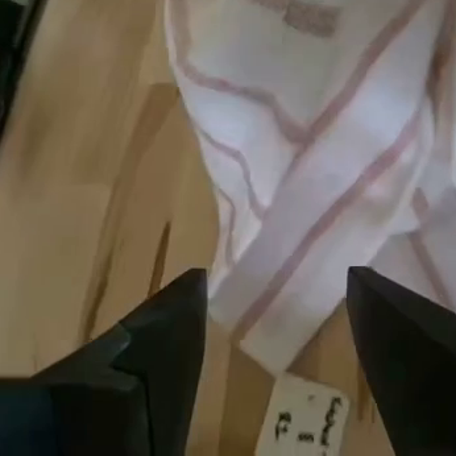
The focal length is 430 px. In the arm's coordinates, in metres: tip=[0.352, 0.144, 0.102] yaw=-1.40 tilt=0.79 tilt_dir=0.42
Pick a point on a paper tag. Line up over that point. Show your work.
Paper tag: at (306, 418)
Where the gripper would land: (312, 342)
Gap right in the image: about -0.005 m
Gap up in the image: about -0.034 m
Image right, in the arm's axes = (cos(yaw), sin(yaw)) = (cos(-1.40), sin(-1.40)) = (0.170, -0.985)
Image up, in the arm's axes = (-sin(yaw), cos(yaw)) = (0.985, 0.170)
Move = gap right * image right + gap up * image up = -0.005 * (0.170, -0.985) + (-0.034) * (0.985, 0.170) = (-0.034, -0.001) m
Target = tip + move = (0.352, 0.144) + (-0.034, -0.001) = (0.318, 0.143) m
Length of the move = sqrt((-0.034)^2 + (-0.001)^2) = 0.034 m
Lined up before the move (within 0.02 m)? 0.034 >= 0.02, so no
